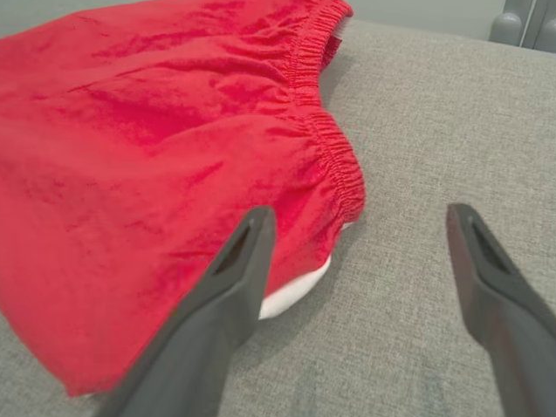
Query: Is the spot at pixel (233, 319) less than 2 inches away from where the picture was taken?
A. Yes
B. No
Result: B.
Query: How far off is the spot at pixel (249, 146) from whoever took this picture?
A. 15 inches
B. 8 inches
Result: B.
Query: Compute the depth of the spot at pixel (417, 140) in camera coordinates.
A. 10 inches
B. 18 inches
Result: A.
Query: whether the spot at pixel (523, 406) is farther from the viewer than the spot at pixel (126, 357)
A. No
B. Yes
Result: A.
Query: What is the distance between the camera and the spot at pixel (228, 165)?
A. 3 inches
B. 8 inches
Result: B.
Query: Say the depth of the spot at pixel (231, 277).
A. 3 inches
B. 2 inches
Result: A.
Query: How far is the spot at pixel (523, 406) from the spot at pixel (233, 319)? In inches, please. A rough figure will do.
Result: 2 inches.
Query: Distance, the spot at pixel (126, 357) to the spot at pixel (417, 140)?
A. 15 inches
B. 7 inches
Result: B.
